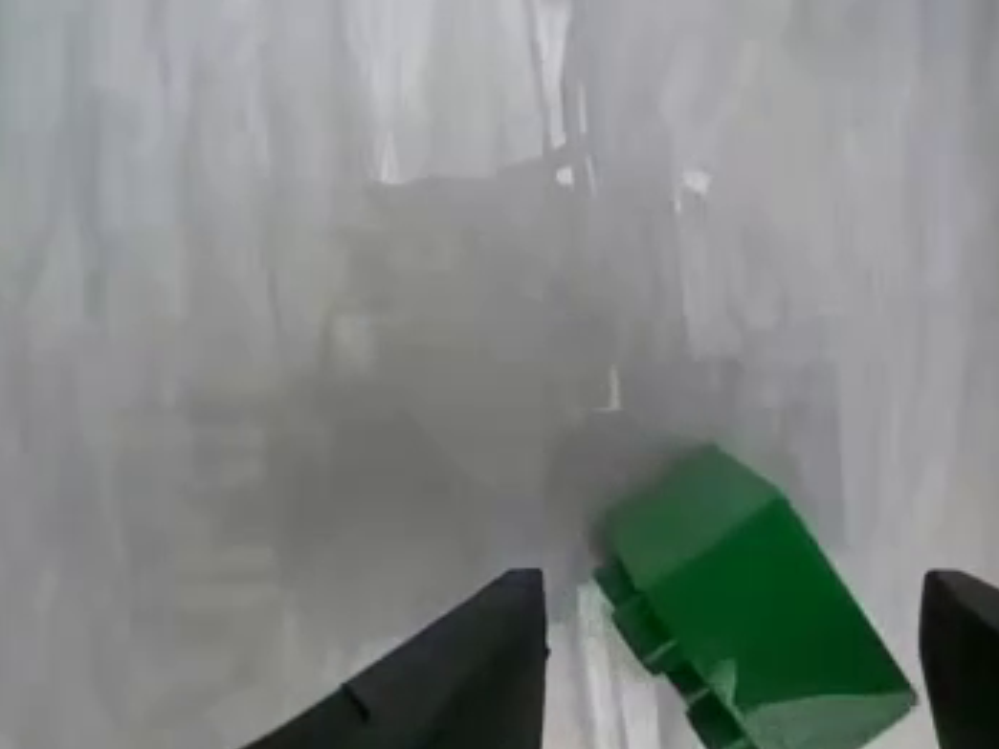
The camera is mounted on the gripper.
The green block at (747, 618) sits 0.003m from the gripper's fingertips.
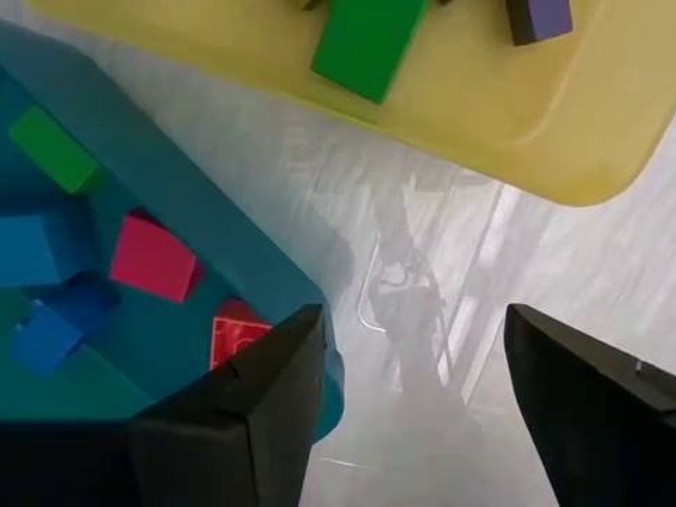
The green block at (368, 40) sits 0.114m from the gripper's fingertips.
